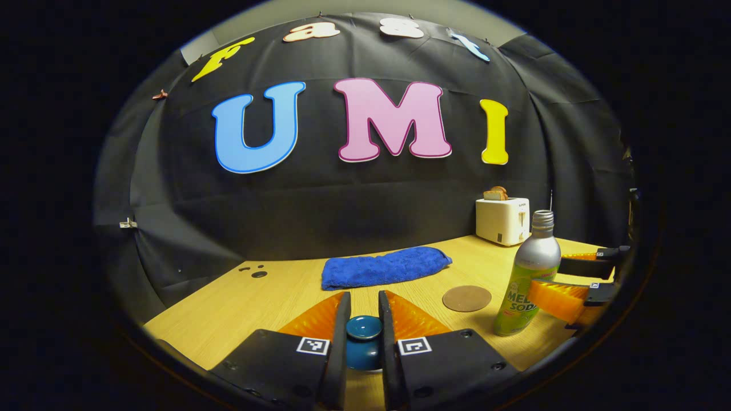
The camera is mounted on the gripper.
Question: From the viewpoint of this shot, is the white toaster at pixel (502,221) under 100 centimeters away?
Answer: Yes.

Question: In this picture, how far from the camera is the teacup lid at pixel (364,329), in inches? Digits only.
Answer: 3.6

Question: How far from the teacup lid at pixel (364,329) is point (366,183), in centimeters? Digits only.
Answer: 48.2

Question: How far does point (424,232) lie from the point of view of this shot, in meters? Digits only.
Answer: 0.612

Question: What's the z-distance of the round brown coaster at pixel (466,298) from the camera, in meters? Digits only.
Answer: 0.273

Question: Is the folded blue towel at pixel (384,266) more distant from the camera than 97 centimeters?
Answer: No.

